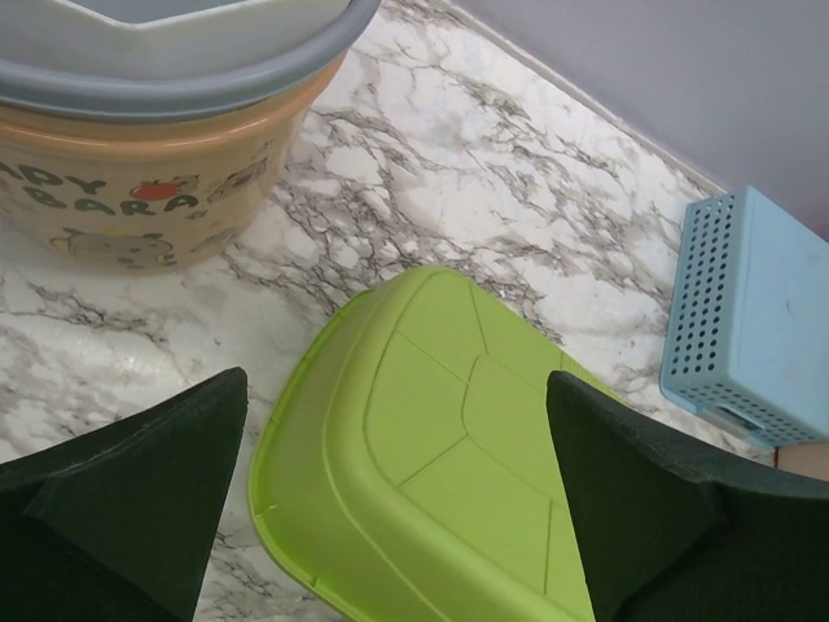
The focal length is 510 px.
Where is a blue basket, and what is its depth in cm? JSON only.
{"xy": [746, 346], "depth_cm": 56.0}
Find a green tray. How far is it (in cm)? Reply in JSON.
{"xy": [407, 491], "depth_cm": 27.0}
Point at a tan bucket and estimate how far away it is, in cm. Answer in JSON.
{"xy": [139, 200], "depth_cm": 24.9}
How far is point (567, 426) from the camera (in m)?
0.129
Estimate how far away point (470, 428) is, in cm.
32.0
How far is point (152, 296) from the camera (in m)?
0.404
